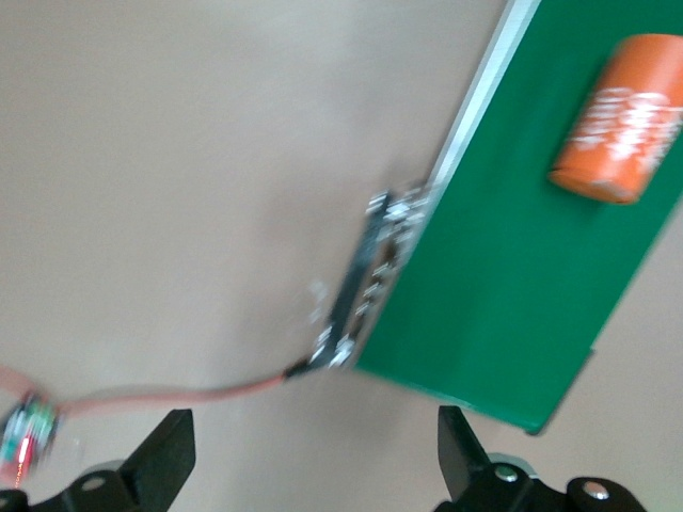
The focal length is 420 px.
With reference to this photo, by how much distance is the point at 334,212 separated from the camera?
0.32 meters

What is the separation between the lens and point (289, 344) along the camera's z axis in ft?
1.13

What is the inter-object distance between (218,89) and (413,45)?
142mm

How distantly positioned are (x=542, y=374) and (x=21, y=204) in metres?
0.40

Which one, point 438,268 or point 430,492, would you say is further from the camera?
point 430,492

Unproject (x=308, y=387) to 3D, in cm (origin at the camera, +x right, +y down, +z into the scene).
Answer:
(-3.1, 10.9, 35.5)

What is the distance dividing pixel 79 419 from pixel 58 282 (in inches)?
4.82

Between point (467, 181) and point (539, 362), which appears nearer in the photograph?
point (467, 181)

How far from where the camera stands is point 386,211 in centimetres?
28.2

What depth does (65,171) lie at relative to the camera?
11.75 inches

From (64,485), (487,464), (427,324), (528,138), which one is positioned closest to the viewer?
(487,464)

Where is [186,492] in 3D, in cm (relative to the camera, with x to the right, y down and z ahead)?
(-14.5, 21.1, 37.4)

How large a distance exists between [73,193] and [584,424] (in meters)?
0.48

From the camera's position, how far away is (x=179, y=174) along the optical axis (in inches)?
11.98

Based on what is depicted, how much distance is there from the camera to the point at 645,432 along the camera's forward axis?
0.39 meters

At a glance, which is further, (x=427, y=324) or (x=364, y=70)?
(x=364, y=70)

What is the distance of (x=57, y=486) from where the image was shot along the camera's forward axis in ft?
1.19

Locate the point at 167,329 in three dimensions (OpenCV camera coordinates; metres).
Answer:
(-0.144, 0.055, 0.334)

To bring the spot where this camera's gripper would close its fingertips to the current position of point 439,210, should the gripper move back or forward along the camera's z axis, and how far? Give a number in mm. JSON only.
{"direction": "forward", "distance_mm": 87}

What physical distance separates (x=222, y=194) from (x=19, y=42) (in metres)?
0.16

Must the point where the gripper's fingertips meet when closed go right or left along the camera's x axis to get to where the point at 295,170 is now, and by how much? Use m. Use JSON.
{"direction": "left", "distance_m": 0.027}

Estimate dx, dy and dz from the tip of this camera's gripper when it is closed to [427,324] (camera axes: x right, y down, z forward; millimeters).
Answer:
(64, -20, 107)

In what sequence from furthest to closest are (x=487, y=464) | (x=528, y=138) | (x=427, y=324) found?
(x=427, y=324)
(x=528, y=138)
(x=487, y=464)

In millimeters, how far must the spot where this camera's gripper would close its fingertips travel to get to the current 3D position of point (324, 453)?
237

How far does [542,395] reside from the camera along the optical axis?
0.29m

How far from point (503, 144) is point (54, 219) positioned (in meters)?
0.32

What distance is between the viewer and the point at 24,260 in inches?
12.31
